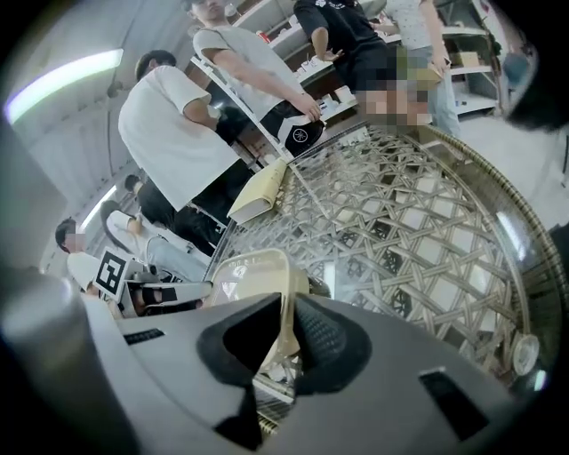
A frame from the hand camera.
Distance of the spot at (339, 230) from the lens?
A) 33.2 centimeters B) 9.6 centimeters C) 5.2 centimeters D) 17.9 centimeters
D) 17.9 centimeters
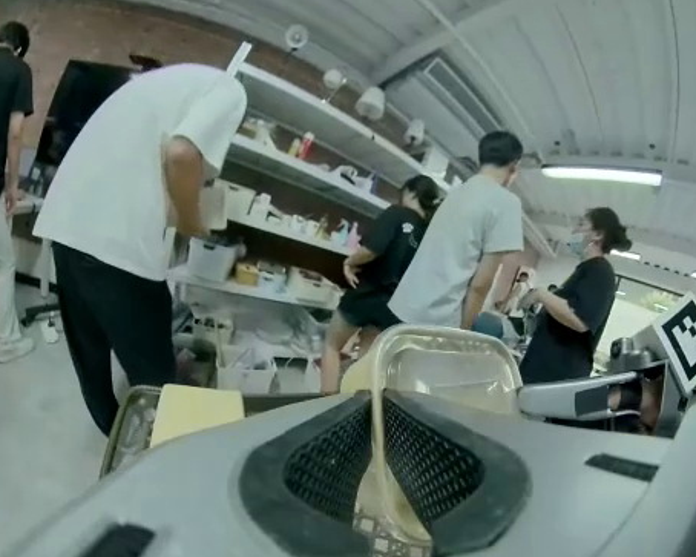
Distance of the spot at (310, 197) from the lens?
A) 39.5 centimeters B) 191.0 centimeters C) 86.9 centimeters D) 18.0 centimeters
B) 191.0 centimeters
